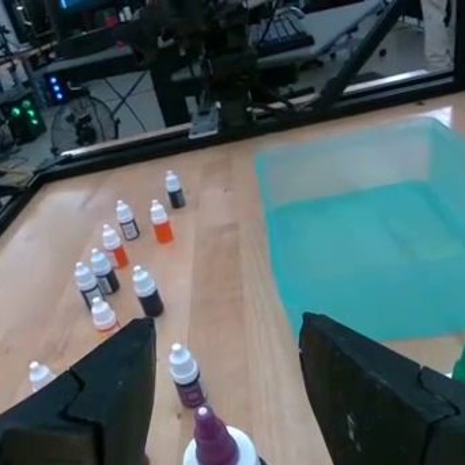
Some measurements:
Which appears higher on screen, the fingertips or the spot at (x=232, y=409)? the fingertips
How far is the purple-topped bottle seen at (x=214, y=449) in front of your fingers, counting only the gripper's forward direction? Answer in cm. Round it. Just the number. 2
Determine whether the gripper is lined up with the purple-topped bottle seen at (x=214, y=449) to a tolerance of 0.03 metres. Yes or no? no
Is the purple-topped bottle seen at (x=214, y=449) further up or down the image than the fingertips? down
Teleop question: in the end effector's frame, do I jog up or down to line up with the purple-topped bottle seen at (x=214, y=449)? down
